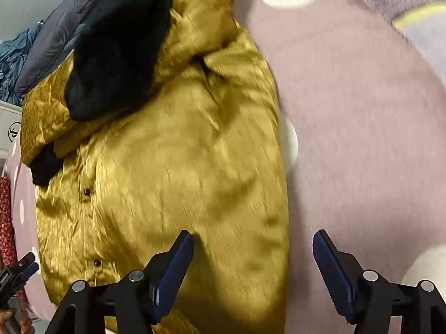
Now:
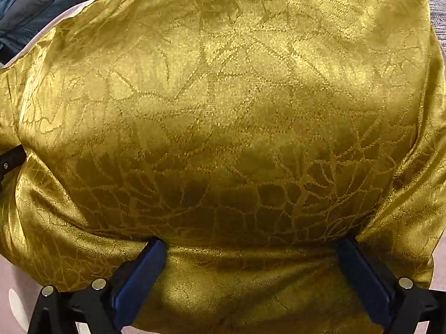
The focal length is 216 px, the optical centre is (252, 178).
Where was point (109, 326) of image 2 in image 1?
on the gripper
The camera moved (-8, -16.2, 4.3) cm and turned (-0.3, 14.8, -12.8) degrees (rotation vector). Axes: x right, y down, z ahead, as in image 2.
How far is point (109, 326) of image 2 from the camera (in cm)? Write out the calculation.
Match in image 1: it moves with the camera, so can't triangulate
Depth by eye ≈ 4.3 cm
